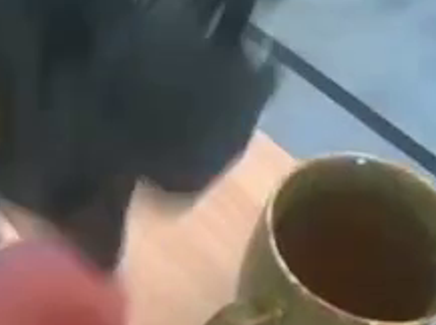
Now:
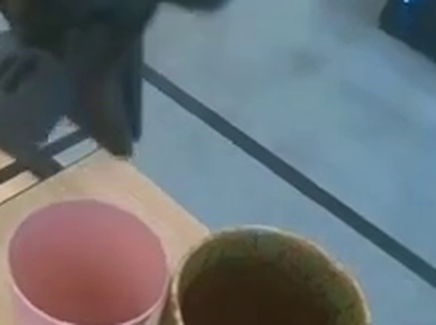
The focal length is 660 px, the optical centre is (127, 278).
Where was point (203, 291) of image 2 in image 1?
[298, 220]
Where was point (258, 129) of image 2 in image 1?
[339, 70]
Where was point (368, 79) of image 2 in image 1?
out of view
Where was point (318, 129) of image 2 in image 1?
[404, 71]
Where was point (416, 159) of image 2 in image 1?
out of view
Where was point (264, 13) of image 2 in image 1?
out of view
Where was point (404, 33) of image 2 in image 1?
out of view
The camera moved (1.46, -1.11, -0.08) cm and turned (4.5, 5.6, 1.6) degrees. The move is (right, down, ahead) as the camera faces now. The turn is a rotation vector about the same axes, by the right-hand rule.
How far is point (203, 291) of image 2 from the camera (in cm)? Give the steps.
In image 1: (298, 220)
Lens distortion: small
Corrected for the turn = (298, 220) rotated by (-4.5, -5.6, -1.6) degrees = (229, 269)
Parallax in x = 229 - 203 = 26 px
Pixels from centre = 229 - 127 = 102 px
Depth = (focal length * move right - pixels from centre * move ahead) / parallax = (660 * 1.46 - 102 * (-0.08)) / 26 = (963.6 - (-8.16)) / 26 = 971.76 / 26 = 37.4 cm
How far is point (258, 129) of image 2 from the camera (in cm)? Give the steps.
In image 1: (339, 70)
Lens distortion: small
Corrected for the turn = (339, 70) rotated by (-4.5, -5.6, -1.6) degrees = (261, 126)
Parallax in x = 261 - 258 = 3 px, too small to triangulate
Depth by eye ~ 214.6 cm
